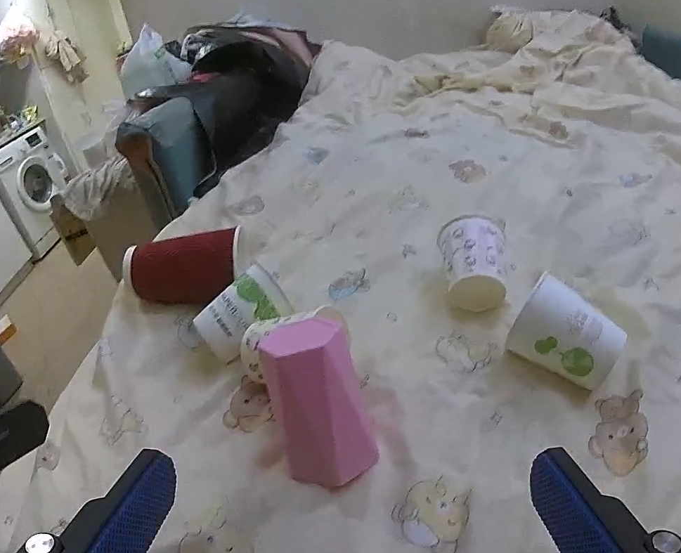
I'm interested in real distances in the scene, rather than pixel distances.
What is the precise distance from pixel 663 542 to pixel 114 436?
0.367 m

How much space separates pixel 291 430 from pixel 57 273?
2363mm

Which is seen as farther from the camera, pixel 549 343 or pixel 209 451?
pixel 209 451

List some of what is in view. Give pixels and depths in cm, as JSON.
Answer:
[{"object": "white-green cup", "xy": [240, 313], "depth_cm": 37.3}, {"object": "pink faceted cup", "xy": [318, 400], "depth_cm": 24.2}, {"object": "purple-print cup", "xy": [476, 263], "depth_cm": 36.5}, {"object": "red ribbed cup", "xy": [184, 274], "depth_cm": 42.1}]

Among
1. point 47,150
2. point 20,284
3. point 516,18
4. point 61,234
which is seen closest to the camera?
point 61,234

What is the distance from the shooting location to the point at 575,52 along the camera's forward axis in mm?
1054

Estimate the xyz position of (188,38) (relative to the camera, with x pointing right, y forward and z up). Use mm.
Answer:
(-538, 1317, 863)

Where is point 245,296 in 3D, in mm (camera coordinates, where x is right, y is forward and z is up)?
(-84, 377, -17)

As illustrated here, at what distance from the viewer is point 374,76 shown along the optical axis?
1.181 m

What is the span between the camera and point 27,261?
7.430 ft

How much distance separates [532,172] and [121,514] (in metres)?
0.621

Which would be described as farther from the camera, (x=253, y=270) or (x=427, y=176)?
(x=427, y=176)

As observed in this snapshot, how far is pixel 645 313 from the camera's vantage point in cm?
31.5

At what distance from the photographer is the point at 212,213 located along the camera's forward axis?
599mm

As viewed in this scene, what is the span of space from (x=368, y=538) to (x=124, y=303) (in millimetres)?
359

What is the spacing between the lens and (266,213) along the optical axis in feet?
1.931

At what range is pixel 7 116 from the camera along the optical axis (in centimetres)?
223.9

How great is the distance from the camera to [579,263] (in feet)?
1.299
